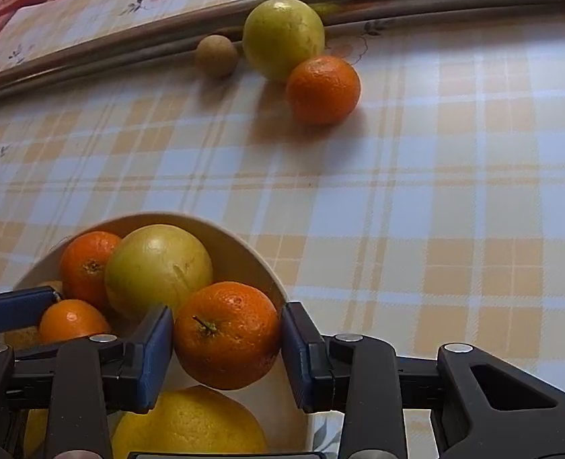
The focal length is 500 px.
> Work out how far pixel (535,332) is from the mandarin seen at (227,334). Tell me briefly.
Estimated: 11.7 centimetres.
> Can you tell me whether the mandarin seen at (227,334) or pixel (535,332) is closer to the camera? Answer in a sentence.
Pretty sure it's the mandarin seen at (227,334).
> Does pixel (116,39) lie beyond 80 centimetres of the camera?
Nope
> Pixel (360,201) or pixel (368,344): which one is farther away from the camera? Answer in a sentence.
Pixel (360,201), it's more distant.
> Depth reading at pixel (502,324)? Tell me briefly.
Maybe 17.5 centimetres.
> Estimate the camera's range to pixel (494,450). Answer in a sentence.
Pixel (494,450) sits about 6.1 centimetres away.
